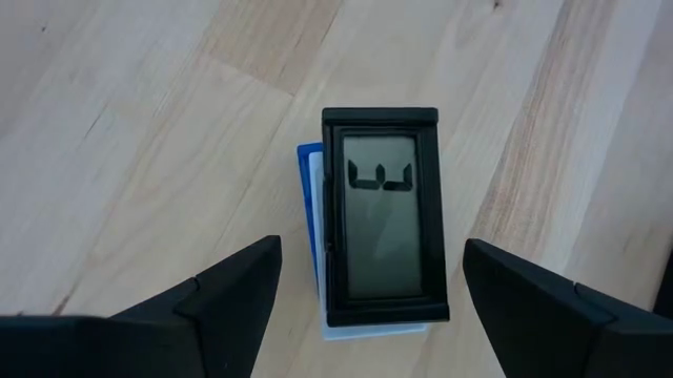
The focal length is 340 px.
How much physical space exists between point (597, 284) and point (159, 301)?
0.178m

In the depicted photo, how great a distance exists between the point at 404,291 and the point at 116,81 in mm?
142

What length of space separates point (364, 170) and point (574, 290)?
0.194ft

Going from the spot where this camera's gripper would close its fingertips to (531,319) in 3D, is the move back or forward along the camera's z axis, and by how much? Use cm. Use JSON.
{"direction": "back", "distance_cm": 3.6}

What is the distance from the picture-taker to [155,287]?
13.4 centimetres

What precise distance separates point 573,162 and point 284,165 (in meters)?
0.135

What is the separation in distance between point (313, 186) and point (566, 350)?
79 mm

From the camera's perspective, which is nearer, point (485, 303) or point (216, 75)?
point (485, 303)

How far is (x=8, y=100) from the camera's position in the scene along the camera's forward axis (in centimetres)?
13.6

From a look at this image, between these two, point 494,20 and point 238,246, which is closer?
point 238,246

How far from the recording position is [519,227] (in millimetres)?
153

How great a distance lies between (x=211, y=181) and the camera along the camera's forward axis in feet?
0.463

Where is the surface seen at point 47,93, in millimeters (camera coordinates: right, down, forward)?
(-120, -41, 138)

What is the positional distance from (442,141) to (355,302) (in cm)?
8.9

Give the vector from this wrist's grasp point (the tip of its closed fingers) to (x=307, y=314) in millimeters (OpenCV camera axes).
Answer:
(-23, 31, 30)

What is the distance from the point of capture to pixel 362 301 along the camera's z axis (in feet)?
0.323

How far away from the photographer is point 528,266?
0.084 meters

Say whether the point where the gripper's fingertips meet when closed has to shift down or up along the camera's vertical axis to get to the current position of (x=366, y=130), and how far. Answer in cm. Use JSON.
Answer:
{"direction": "up", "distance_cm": 3.8}

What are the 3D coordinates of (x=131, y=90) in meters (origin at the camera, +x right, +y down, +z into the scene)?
(-0.087, -0.043, 0.142)

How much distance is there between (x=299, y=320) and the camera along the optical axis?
13.9cm

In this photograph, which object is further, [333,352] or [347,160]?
[333,352]

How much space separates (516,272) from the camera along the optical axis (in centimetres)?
8.0

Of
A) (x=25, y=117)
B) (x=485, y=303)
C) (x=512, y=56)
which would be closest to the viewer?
(x=485, y=303)

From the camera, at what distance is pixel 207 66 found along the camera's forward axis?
14.6 cm

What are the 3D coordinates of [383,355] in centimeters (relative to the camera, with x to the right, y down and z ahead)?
(1.8, 6.8, 14.1)

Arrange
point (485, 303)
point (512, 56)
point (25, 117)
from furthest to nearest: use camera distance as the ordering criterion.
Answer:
1. point (512, 56)
2. point (25, 117)
3. point (485, 303)

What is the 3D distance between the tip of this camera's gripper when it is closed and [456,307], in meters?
0.062
